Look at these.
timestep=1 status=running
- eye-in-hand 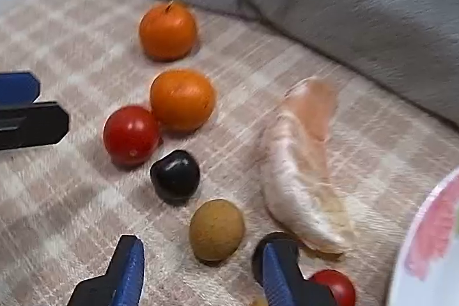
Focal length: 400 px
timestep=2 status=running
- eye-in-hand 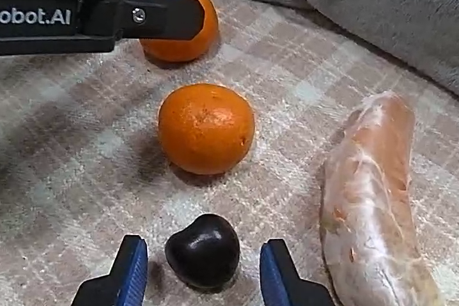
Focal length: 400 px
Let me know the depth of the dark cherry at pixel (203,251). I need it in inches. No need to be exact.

5

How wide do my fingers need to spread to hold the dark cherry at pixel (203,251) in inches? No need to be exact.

1

